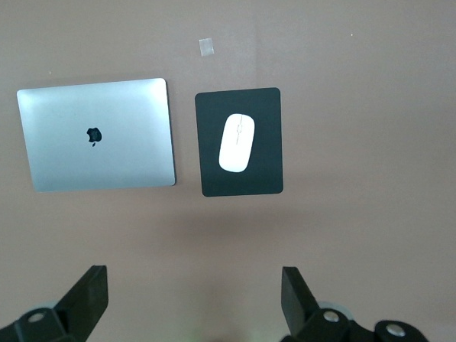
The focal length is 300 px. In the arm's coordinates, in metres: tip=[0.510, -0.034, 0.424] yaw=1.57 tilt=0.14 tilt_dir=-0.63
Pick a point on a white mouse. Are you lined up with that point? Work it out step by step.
White mouse: at (237, 137)
Going straight down, the gripper lands at: (227, 148)
Offset right in the image ≈ 0.021 m
Offset up in the image ≈ 0.022 m
Image right, in the arm's axes = (cos(yaw), sin(yaw)) = (cos(1.57), sin(1.57)) = (0.001, 1.000)
Image up, in the arm's axes = (-sin(yaw), cos(yaw)) = (-1.000, 0.001)
Move = offset right · image right + offset up · image up = 0.021 · (0.001, 1.000) + 0.022 · (-1.000, 0.001) = (-0.022, 0.021) m
Target = tip + move = (0.510, -0.034) + (-0.022, 0.021) = (0.488, -0.013) m
Length of the move = √((-0.022)² + 0.021²) = 0.030 m
Lined up (within 0.02 m)? 0.030 ≥ 0.02, so no
